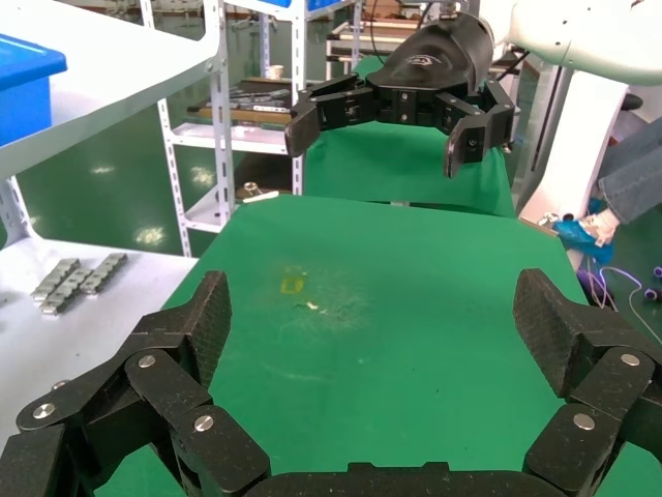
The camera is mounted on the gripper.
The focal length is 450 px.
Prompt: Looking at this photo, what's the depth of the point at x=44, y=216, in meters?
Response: 2.255 m

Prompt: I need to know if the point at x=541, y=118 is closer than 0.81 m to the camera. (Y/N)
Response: N

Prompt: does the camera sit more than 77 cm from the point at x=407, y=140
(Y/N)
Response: Y

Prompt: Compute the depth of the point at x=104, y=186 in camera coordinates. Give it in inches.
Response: 99.9 in

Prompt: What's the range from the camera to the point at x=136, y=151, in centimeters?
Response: 298.3 cm

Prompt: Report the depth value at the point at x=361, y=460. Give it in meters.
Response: 0.437 m

